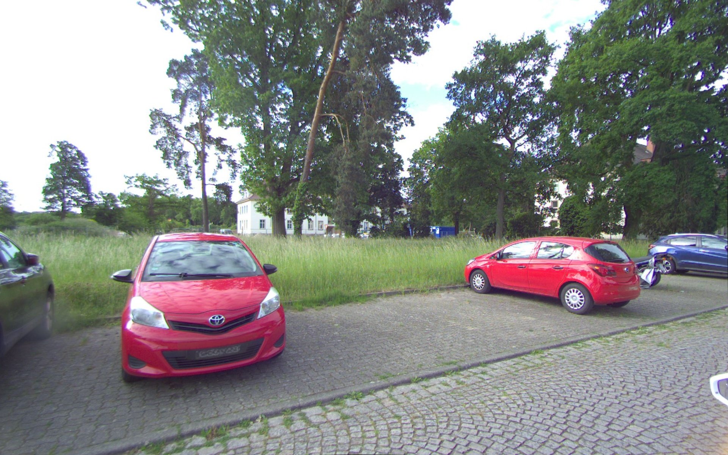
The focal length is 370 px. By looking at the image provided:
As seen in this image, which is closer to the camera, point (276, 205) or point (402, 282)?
point (402, 282)

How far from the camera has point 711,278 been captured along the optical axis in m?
12.7

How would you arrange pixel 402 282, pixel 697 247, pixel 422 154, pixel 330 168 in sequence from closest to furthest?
pixel 402 282, pixel 697 247, pixel 330 168, pixel 422 154

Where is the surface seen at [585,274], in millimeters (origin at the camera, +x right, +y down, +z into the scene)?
(4269, 832, 7294)

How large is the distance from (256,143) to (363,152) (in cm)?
928

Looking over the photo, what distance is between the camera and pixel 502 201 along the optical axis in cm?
3947

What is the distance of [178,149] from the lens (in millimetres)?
43529

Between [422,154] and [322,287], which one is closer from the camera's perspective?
[322,287]

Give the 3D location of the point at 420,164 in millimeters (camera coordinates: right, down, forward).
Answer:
(7903, -9278, 55077)

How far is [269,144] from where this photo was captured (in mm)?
27110

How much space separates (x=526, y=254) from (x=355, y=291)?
396 centimetres

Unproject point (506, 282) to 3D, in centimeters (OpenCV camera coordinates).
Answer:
(330, 119, 881)

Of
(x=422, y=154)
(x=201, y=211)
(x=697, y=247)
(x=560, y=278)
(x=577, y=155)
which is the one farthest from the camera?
(x=422, y=154)

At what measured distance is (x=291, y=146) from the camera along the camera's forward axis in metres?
28.1

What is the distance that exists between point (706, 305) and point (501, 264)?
4.34 metres

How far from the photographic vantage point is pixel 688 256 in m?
14.1

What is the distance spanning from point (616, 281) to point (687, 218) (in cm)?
5162

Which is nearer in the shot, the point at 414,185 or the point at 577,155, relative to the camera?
the point at 577,155

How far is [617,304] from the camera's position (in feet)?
26.9

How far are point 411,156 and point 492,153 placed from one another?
27.7 m

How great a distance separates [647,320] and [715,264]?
32.8 ft

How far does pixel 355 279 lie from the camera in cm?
943

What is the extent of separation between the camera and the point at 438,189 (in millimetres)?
52883
